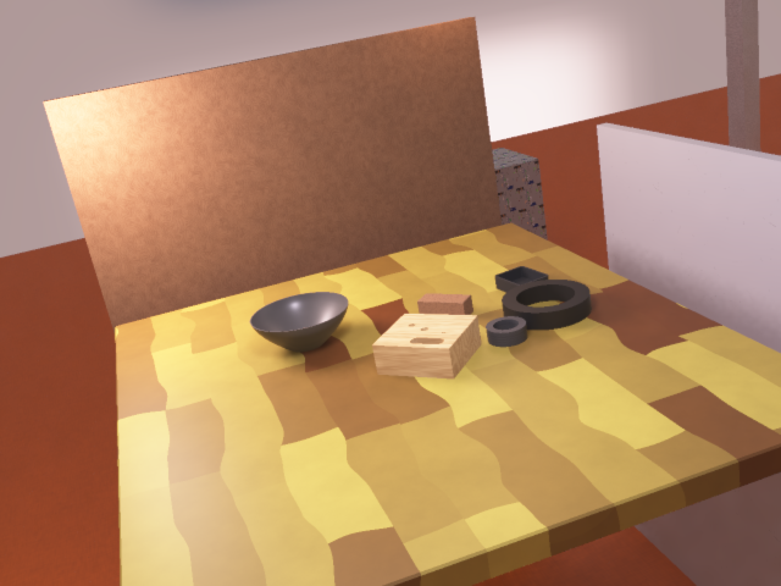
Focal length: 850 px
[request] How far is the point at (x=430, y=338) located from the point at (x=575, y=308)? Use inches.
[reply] Around 7.7 in.
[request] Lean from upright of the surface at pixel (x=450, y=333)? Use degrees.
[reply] Around 89 degrees.
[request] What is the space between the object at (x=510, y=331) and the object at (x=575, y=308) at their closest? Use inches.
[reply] Around 0.2 in.
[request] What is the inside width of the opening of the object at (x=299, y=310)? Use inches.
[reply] Around 5.1 in.
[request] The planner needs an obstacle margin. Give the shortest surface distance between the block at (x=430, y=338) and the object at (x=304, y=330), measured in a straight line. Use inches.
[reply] Around 3.1 in.
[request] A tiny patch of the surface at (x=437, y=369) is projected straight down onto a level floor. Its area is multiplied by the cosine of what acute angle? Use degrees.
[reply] Around 90 degrees.
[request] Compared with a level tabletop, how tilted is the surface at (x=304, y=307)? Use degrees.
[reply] Around 53 degrees.
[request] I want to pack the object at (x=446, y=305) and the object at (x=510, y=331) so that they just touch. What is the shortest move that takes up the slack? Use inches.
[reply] Around 2.6 in.
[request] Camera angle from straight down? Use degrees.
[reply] Around 70 degrees.
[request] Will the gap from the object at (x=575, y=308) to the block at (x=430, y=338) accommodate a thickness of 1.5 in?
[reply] Yes.
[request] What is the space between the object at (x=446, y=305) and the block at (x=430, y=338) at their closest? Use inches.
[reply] Around 2.7 in.
